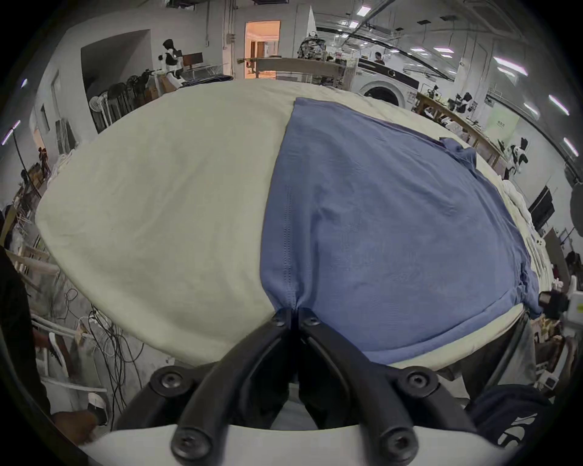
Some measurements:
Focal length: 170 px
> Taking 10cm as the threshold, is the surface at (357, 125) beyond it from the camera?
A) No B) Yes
B
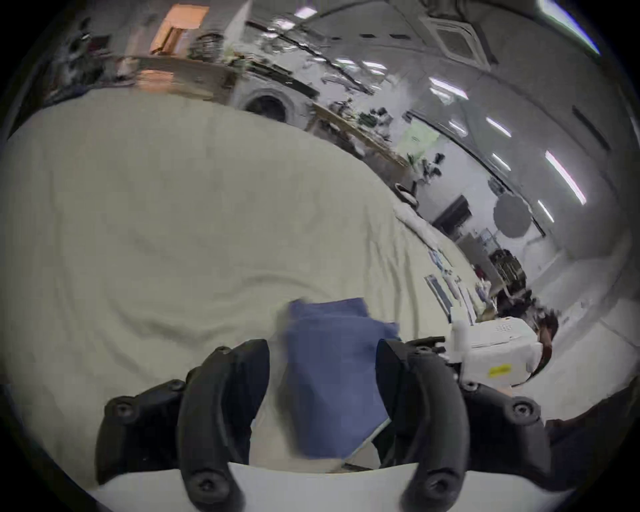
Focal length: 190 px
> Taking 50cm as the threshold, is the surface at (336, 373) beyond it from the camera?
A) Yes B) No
B
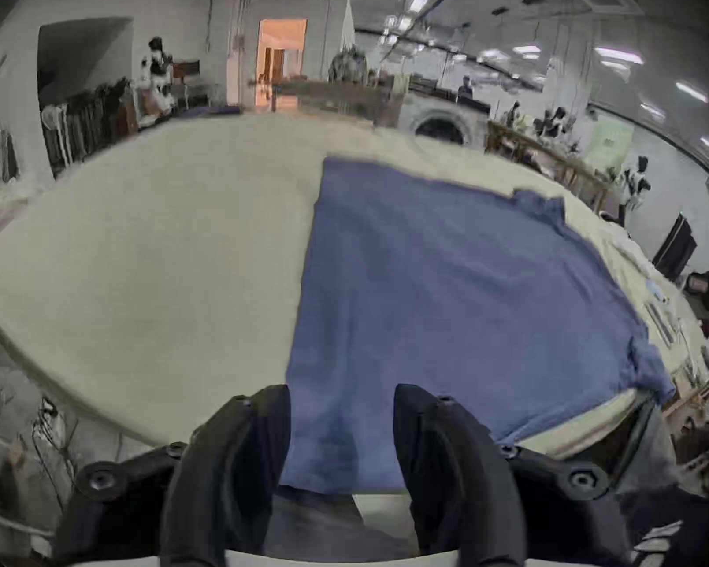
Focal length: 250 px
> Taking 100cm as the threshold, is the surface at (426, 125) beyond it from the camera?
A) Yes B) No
A
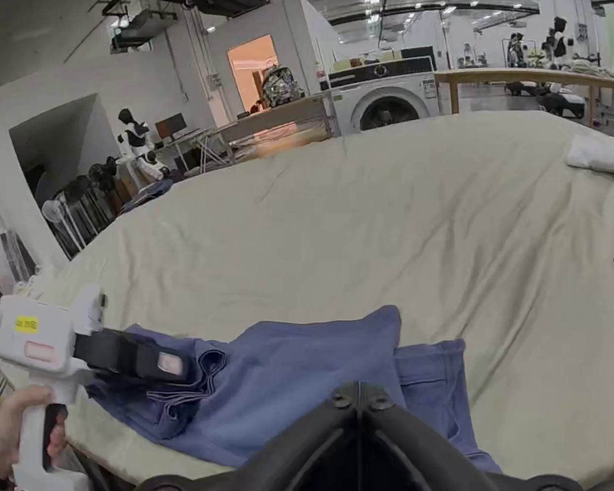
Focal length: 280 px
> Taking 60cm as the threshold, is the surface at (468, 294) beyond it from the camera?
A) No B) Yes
A
